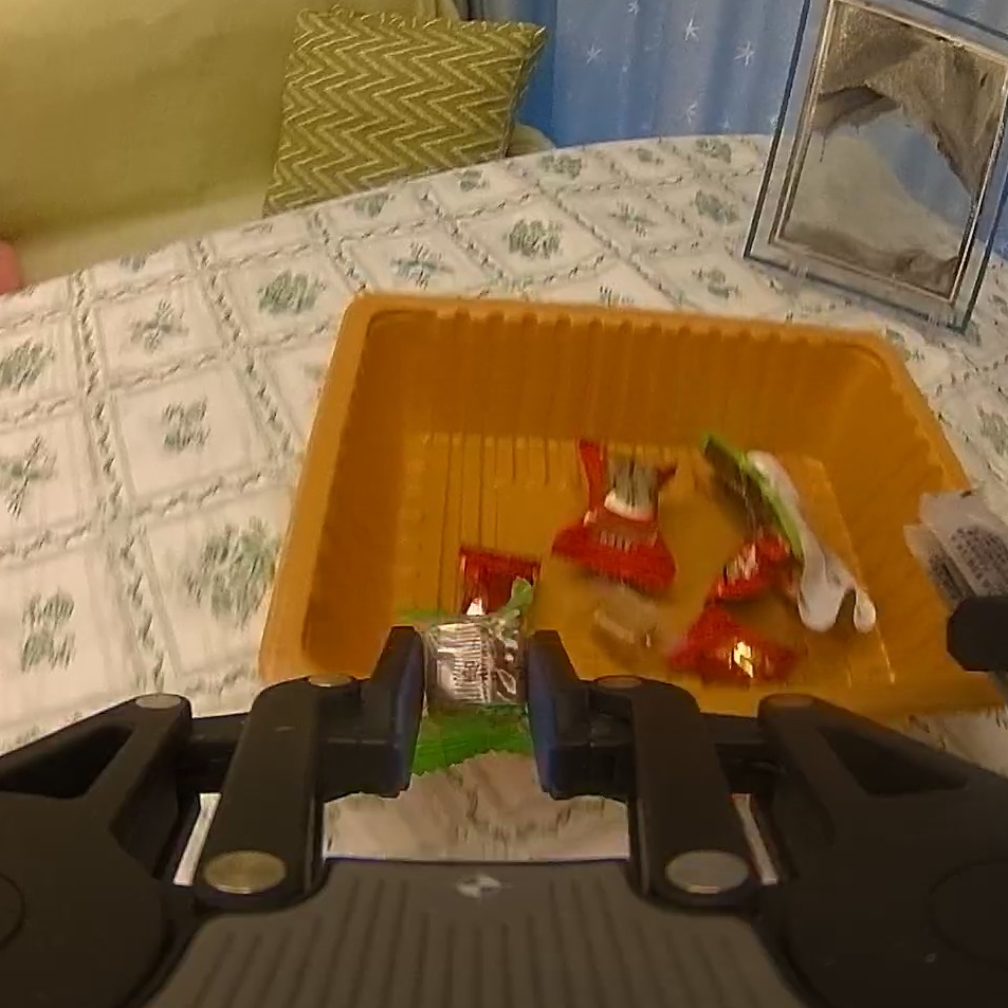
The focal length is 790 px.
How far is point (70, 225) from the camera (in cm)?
114.0
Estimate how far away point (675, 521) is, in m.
0.353
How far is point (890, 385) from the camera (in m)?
0.342
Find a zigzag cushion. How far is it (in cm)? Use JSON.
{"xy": [388, 97], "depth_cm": 101.9}
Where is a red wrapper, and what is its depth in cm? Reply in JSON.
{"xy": [617, 542], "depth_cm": 31.4}
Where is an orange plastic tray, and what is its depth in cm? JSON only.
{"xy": [453, 413], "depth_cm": 38.0}
